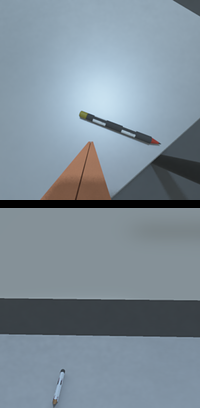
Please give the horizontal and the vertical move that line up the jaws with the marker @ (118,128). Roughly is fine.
The move is 4 centimetres to the right and 1 centimetre up.

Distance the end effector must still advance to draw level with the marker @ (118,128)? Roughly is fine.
I'd say 5 centimetres.

